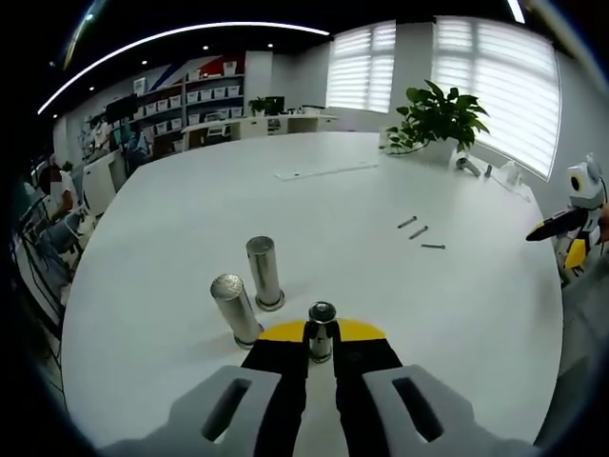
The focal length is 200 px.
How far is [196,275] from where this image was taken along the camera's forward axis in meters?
0.18

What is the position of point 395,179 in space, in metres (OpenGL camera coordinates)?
(0.188, 0.128, -0.451)

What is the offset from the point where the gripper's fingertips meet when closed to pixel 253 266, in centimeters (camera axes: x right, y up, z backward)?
(-4.9, 3.5, -2.0)

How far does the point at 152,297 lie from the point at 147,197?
31.8 cm

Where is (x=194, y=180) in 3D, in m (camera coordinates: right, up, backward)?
(-0.288, 0.121, -0.396)

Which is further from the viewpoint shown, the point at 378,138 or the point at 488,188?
the point at 378,138

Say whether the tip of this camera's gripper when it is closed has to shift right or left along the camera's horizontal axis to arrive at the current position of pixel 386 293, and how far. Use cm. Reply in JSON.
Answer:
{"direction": "right", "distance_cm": 6.3}

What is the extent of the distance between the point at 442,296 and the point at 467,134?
2.629 feet

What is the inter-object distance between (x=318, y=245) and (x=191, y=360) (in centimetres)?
18.1

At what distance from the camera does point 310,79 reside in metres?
3.72

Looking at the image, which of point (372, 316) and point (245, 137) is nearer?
point (372, 316)

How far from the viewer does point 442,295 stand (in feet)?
0.58

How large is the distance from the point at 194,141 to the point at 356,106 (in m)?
3.50

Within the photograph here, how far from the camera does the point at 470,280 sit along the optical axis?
19.1 cm

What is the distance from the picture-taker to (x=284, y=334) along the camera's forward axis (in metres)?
0.09

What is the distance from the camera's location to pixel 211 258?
0.669 feet

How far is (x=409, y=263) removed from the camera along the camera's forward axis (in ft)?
0.71

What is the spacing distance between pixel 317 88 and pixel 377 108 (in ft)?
5.98

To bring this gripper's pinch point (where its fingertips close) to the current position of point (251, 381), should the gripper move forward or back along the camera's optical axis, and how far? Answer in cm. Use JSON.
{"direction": "back", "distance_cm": 6.4}

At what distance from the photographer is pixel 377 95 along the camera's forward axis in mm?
2585

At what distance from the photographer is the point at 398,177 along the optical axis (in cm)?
46.7

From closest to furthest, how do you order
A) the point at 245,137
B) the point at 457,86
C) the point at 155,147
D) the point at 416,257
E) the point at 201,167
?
the point at 416,257, the point at 201,167, the point at 457,86, the point at 245,137, the point at 155,147

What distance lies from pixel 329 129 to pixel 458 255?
324.0 cm

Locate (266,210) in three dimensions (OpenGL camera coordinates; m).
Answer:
(-0.076, 0.032, -0.294)

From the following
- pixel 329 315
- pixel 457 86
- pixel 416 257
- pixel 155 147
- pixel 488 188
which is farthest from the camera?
pixel 155 147

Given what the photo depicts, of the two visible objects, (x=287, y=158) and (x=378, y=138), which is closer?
(x=287, y=158)

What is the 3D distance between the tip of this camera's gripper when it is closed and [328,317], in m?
0.02
